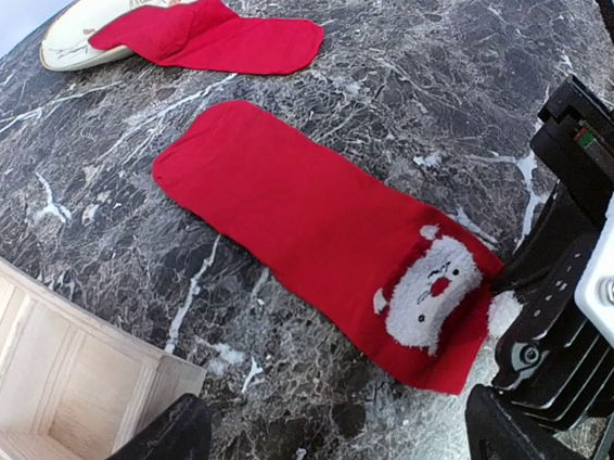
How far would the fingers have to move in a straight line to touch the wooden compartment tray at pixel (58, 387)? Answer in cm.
16.8
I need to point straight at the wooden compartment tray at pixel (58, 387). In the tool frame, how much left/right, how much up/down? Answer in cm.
15.1 to the left, then 6.3 down
